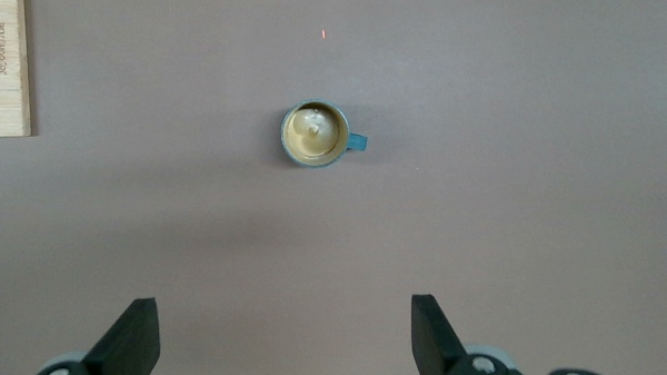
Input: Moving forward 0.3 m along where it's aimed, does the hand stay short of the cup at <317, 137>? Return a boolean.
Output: True
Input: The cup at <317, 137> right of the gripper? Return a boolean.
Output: True
